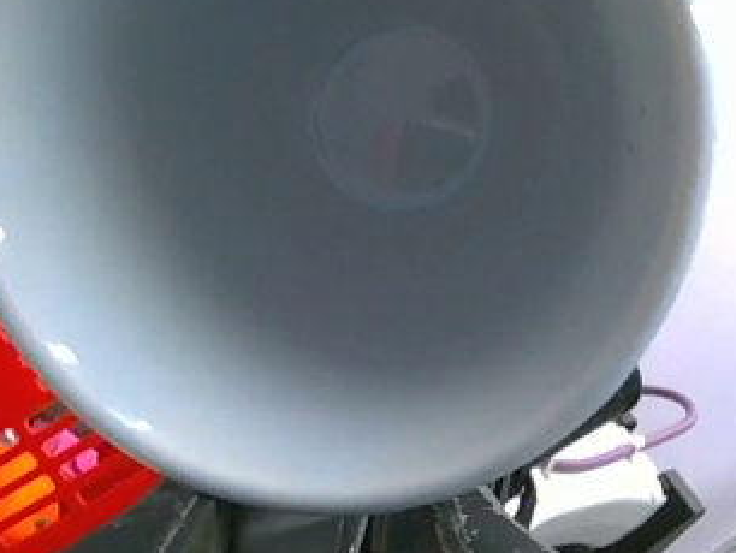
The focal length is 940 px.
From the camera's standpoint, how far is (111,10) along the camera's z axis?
0.379 ft

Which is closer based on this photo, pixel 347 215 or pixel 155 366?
pixel 155 366

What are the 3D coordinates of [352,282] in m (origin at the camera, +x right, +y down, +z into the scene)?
(-0.002, 0.001, 0.130)

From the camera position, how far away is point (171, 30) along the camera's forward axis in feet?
0.40

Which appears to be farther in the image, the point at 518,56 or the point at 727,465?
the point at 727,465

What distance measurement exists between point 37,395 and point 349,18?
400 millimetres

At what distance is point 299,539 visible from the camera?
0.12 m

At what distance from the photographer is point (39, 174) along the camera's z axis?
0.368 feet

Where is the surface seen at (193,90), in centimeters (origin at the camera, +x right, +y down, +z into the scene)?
(-2.3, -2.5, 12.7)

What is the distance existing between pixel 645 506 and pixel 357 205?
43.6 centimetres

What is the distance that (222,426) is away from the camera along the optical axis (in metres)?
0.11

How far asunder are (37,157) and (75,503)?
1.358 feet

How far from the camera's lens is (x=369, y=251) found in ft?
0.43

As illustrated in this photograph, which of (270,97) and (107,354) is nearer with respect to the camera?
(107,354)

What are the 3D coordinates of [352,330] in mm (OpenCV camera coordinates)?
(-2, 7, 125)

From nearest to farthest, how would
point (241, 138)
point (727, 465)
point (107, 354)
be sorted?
point (107, 354), point (241, 138), point (727, 465)

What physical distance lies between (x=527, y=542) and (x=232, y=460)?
0.03 m

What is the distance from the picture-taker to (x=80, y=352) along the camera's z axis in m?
0.11

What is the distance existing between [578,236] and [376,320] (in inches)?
1.21

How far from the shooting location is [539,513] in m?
0.45

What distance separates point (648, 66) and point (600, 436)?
0.45m

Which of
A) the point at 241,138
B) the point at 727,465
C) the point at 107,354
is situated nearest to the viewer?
the point at 107,354

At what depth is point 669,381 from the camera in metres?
0.82
